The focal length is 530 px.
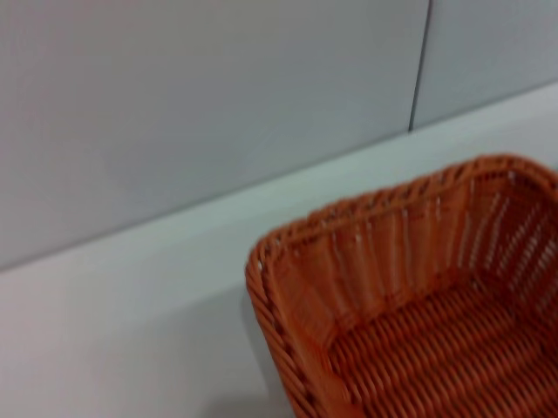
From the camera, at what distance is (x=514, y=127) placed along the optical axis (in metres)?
0.523

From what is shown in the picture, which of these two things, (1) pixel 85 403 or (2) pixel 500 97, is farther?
(2) pixel 500 97

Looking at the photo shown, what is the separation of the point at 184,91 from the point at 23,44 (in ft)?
0.354

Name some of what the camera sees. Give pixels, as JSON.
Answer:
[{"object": "orange basket", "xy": [384, 252]}]

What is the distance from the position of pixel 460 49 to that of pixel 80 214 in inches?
14.03

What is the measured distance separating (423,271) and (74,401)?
0.281 m

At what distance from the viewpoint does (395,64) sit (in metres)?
0.451

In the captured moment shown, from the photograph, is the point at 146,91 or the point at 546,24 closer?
the point at 146,91

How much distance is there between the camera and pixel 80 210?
43.2cm

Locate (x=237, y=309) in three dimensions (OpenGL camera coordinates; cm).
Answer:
(-2.8, -7.8, -41.8)

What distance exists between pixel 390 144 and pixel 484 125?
0.097 m

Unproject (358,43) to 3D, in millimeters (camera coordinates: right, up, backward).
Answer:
(67, 133, -420)

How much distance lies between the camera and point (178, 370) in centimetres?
39.2

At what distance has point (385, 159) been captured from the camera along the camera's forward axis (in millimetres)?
504

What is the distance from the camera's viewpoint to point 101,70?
1.162ft

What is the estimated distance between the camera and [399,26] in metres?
0.425

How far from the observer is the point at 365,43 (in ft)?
1.387

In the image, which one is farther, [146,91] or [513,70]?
[513,70]
